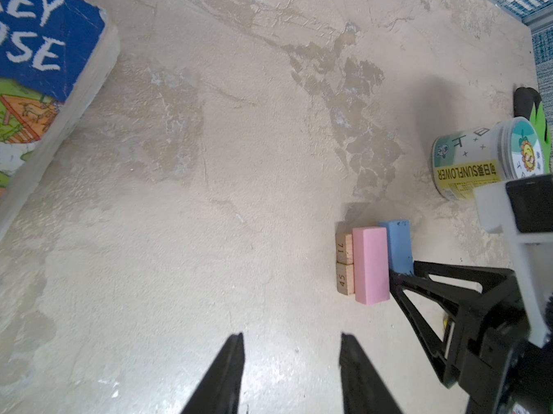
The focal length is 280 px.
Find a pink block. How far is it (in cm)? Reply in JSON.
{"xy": [369, 238], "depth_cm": 24.3}
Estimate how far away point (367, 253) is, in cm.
24.0
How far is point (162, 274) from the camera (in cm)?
18.5
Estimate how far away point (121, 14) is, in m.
0.19
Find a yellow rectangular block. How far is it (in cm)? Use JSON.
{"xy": [345, 271], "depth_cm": 24.8}
